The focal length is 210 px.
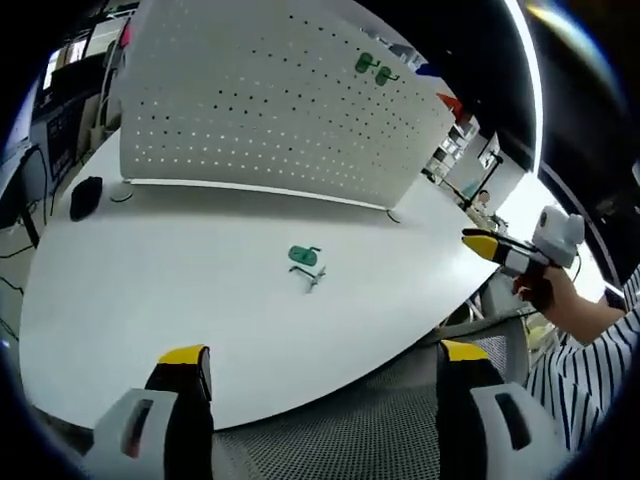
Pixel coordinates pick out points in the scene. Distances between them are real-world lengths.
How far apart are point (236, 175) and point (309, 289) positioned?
0.822 feet

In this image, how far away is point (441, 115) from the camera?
407 mm

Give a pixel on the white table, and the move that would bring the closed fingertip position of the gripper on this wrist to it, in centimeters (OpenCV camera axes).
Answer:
(150,280), offset (-20.3, -1.1, 6.6)

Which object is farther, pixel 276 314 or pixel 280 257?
pixel 280 257

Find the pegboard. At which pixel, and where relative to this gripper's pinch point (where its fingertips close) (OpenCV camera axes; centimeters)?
(260, 110), offset (-9.8, -27.4, 15.9)

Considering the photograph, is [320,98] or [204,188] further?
[204,188]

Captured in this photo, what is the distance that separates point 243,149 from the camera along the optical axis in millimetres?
327

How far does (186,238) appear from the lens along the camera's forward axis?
255 mm

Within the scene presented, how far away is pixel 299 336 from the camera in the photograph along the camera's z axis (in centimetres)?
23.9

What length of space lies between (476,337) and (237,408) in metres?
0.367

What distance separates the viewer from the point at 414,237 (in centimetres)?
59.6

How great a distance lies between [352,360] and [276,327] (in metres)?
0.106

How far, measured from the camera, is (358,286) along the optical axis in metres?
0.345

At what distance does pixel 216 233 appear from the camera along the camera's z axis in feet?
0.942

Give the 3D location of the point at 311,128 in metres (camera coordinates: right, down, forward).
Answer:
(-0.019, -0.218, 0.346)

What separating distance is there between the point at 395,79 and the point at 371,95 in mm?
64

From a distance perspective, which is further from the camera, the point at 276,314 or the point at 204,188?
the point at 204,188

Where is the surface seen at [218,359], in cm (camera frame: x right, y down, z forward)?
(-10.6, 11.5, 17.6)

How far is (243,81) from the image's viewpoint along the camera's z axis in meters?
0.232
